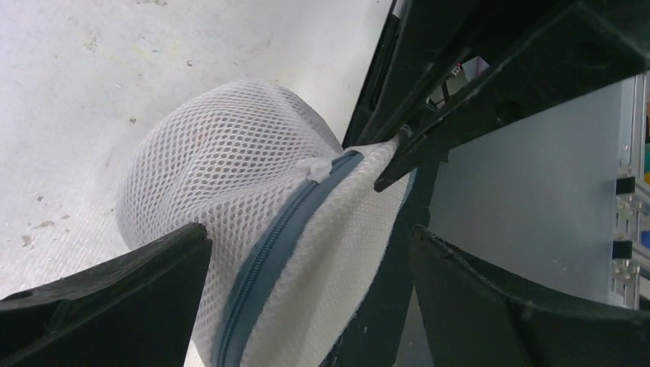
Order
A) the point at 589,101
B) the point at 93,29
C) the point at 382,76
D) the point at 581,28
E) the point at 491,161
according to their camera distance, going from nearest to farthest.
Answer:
the point at 581,28 < the point at 93,29 < the point at 382,76 < the point at 491,161 < the point at 589,101

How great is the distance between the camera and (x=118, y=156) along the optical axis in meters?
0.302

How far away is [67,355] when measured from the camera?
0.215ft

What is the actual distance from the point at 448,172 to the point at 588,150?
13.51 inches

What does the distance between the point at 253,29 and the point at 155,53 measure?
0.105m

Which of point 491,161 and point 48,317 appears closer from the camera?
point 48,317

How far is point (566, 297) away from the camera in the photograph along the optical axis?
0.075 m

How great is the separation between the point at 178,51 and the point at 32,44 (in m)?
0.114

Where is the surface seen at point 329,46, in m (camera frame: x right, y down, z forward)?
(0.005, -0.160, 0.421)

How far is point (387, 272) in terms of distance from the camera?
0.395m

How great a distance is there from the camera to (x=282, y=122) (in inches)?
7.47

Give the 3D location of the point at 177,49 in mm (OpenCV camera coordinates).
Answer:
(-141, -129, 342)

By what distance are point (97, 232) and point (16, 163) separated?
0.255 feet

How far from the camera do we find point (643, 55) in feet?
0.257

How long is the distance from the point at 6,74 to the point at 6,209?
0.352 ft

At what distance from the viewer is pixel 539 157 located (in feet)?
1.834

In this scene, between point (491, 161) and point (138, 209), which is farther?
point (491, 161)

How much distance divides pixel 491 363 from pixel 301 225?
75 mm

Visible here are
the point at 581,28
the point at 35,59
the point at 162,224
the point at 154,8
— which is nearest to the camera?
the point at 581,28

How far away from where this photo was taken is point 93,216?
0.285m

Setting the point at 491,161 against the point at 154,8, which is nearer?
the point at 154,8

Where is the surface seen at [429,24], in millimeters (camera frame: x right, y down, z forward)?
(33, -50, 113)

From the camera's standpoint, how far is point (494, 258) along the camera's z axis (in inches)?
18.71
